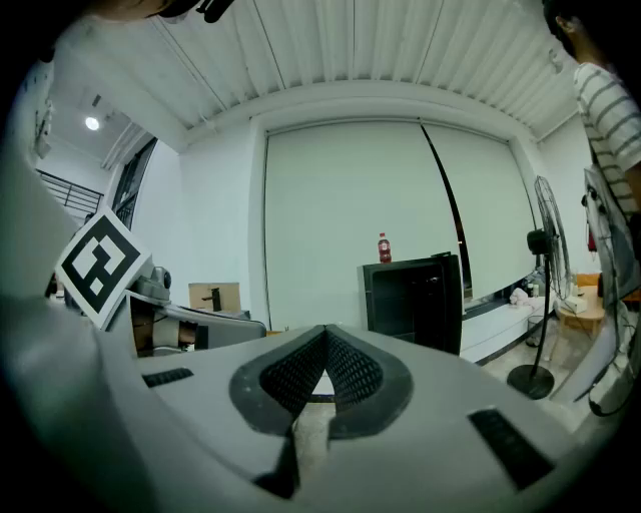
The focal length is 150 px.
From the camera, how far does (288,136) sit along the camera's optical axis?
1.421 metres

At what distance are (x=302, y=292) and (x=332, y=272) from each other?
0.289 m

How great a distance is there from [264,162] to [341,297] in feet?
5.026

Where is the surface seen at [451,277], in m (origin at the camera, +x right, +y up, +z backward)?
(0.531, -0.096, -0.516)

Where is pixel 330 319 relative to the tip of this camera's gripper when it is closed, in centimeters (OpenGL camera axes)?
(5.9, -46.5, -103.7)

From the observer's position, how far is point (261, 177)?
1345 millimetres

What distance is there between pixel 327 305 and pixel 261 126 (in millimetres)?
1997

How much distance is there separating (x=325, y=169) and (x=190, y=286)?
64.14 inches

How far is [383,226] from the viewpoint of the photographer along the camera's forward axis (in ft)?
3.864

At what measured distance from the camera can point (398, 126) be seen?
1.287 m

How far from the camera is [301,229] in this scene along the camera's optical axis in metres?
1.266

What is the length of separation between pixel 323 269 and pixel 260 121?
175.0cm

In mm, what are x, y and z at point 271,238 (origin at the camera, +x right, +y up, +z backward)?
(-457, 133, -1298)

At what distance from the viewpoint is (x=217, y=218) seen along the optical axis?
114.9 centimetres

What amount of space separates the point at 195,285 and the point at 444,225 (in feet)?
7.328

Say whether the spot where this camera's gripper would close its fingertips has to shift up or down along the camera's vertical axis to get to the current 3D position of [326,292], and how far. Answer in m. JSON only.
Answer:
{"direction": "down", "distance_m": 0.250}

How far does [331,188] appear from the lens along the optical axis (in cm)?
127.6

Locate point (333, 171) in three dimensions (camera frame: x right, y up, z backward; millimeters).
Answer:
(88, 758, -1295)

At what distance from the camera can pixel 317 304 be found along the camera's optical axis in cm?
117.4

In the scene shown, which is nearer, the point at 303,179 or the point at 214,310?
the point at 214,310

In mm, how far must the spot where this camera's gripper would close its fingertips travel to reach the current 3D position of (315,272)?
1106

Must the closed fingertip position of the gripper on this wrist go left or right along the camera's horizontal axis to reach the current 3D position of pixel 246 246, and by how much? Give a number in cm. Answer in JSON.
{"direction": "left", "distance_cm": 57.9}

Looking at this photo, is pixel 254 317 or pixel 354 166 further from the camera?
pixel 354 166

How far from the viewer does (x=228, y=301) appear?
3.346ft
